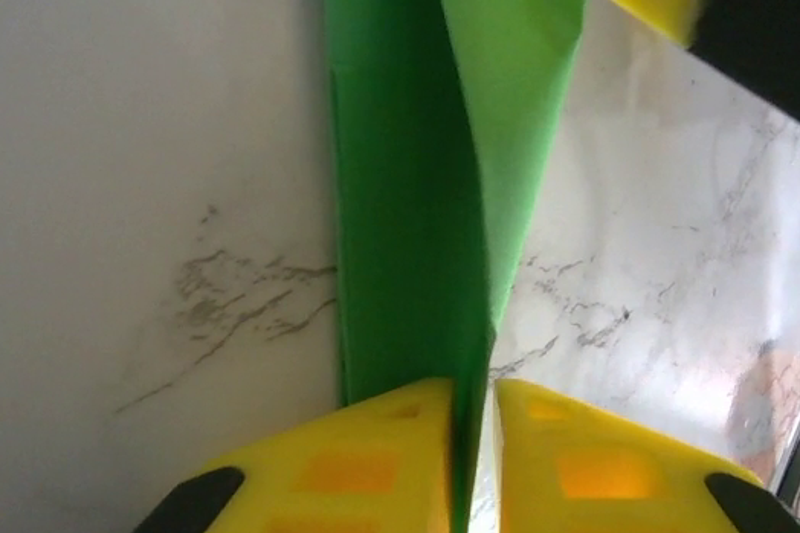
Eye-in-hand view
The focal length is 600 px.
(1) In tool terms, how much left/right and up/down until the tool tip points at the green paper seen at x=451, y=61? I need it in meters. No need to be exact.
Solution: left by 0.00, up by 0.05
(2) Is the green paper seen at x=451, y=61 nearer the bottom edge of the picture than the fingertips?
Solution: no
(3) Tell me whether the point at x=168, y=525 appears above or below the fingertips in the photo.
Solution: below
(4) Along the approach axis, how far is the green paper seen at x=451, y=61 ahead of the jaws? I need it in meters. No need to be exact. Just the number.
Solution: 0.02
